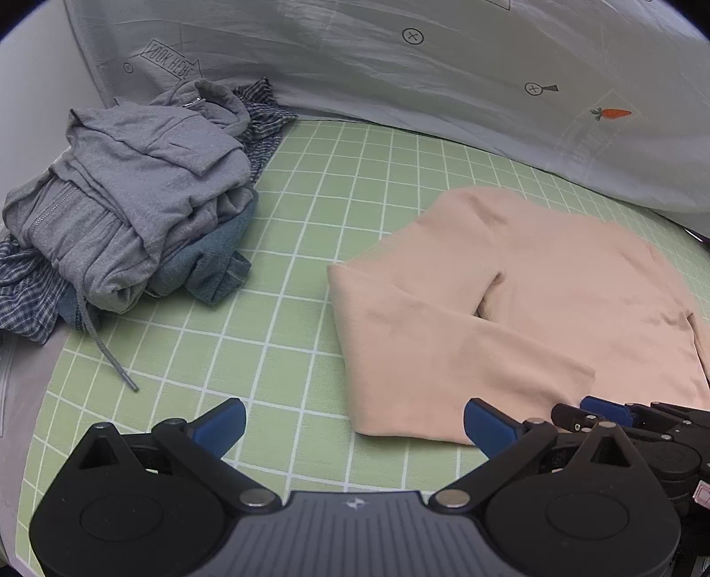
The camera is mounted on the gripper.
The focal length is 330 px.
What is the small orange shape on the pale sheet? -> It is a printed picture of a carrot.
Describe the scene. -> A folded garment lies on a gridded mat in front of a robot's gripper. A heap of other clothes sits to the left, and a pale sheet with small printed pictures hangs behind. Another dark mechanical part is visible at the lower right.
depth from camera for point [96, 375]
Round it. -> 0.23 meters
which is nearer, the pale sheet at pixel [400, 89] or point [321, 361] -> point [321, 361]
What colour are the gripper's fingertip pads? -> Dark blue
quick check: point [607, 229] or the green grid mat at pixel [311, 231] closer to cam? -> the green grid mat at pixel [311, 231]
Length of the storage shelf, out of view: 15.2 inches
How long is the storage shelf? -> 15.2 inches
